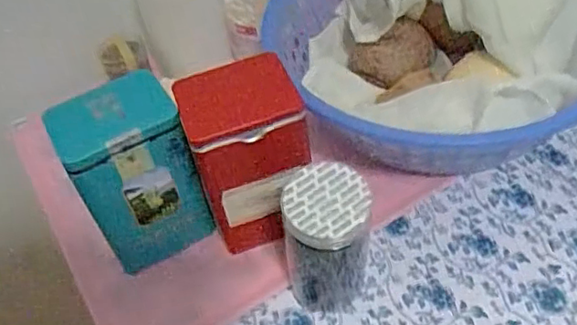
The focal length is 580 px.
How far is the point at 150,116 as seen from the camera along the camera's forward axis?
1.332ft

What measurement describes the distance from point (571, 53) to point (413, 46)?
0.14 m

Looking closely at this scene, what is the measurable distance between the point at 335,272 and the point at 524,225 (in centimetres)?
16.1

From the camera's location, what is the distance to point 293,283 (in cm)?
46.7

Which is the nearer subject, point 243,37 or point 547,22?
point 547,22

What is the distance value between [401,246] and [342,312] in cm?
7.7

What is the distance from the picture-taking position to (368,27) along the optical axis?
22.10 inches

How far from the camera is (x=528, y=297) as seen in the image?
438 mm

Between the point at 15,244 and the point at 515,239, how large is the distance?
1.344 ft

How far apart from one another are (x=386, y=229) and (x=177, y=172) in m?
0.18

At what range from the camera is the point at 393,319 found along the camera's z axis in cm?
43.7

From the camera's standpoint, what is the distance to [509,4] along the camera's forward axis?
521 mm

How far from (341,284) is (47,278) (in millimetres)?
242

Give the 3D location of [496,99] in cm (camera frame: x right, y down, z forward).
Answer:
(15.9, -4.9, 44.7)

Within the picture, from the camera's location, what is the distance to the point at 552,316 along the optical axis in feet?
1.40

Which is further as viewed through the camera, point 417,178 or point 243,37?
point 243,37

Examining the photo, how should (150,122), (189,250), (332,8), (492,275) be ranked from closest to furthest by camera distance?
(150,122) → (492,275) → (189,250) → (332,8)

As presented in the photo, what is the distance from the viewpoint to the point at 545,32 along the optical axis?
1.705 feet

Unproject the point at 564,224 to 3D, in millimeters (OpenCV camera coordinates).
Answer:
(225, 50, 476)

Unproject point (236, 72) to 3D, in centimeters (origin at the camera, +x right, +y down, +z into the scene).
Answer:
(-3.9, -6.6, 43.1)

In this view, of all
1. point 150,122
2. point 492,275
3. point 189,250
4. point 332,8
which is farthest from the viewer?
point 332,8

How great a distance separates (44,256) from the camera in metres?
0.49

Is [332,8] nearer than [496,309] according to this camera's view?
No
